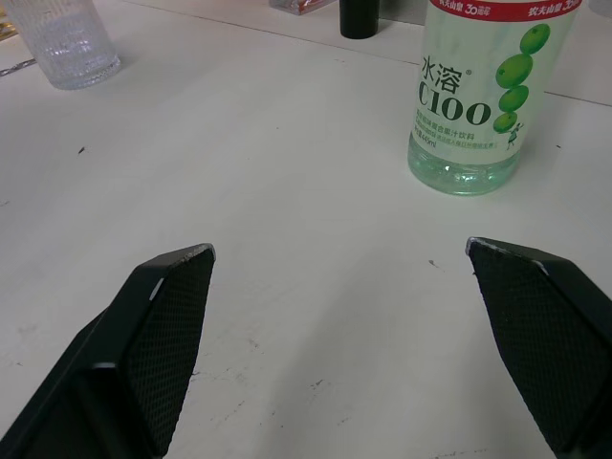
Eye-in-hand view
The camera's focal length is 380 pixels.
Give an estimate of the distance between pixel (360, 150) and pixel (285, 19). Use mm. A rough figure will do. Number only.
253
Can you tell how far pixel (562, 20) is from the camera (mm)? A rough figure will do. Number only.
149
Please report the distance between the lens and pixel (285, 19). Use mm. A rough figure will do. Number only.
415
